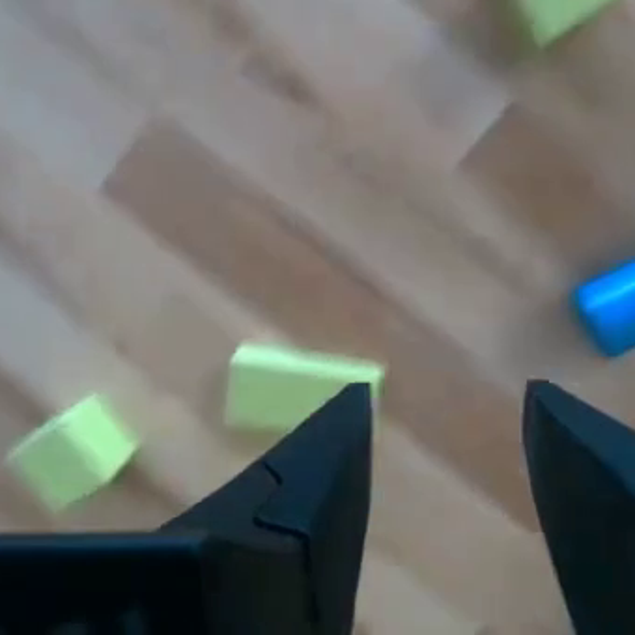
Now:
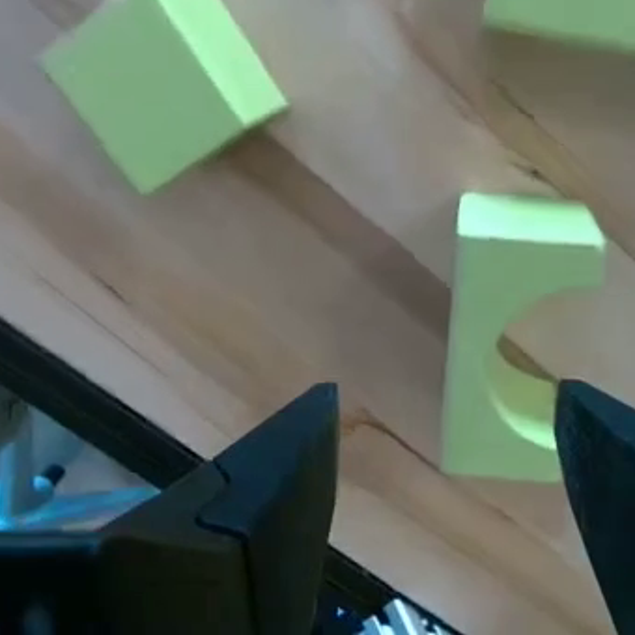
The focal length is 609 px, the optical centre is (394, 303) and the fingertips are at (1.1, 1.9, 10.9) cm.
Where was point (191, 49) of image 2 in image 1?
[87, 443]
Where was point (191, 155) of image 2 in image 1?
[90, 486]
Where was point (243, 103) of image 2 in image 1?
[114, 457]
